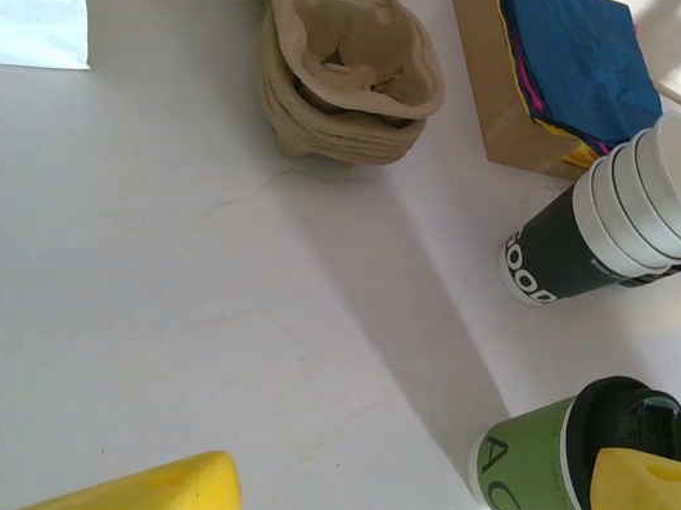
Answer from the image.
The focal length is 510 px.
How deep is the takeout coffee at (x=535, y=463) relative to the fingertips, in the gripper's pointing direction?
about 0.134 m
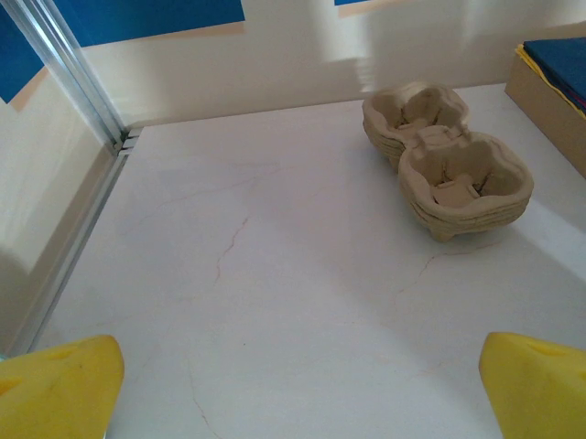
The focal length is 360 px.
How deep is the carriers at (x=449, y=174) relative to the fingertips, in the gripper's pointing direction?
about 0.289 m
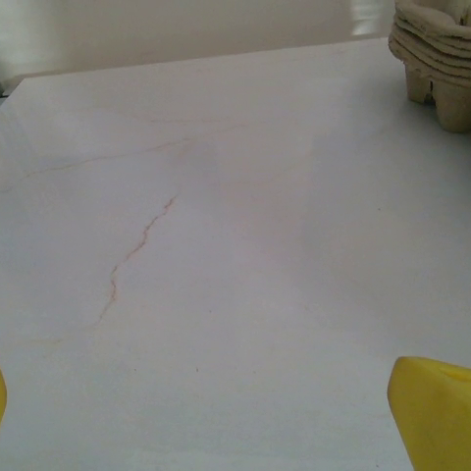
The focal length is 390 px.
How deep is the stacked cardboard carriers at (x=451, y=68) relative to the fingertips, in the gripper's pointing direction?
about 0.168 m
